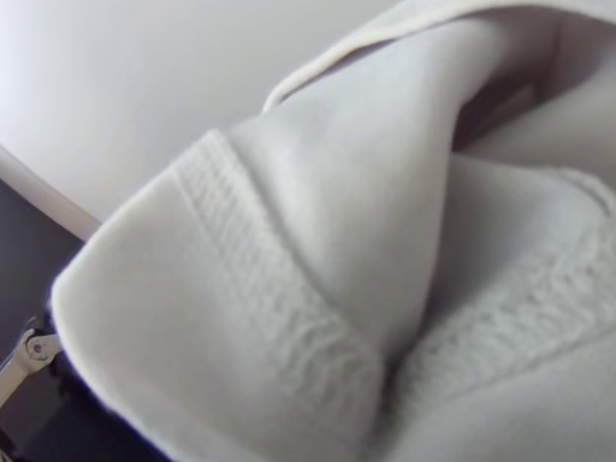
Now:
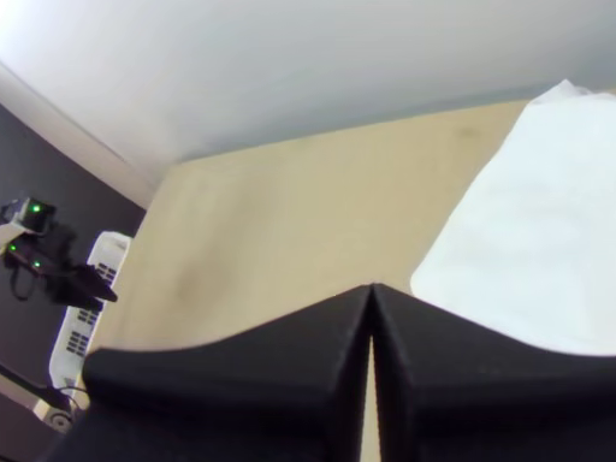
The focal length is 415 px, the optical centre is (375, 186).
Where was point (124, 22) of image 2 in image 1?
[144, 131]
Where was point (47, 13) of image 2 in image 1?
[57, 113]
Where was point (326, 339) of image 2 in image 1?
on the gripper
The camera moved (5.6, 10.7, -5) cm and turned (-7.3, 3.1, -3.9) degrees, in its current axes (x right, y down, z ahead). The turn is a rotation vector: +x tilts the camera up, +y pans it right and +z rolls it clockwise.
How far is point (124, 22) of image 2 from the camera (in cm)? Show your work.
Match in image 1: (144, 131)
Lens distortion: too large to triangulate
Depth by eye ≈ 60.0 cm
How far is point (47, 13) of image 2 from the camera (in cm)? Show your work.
Match in image 1: (57, 113)
Lens distortion: too large to triangulate
Depth by eye ≈ 62.3 cm
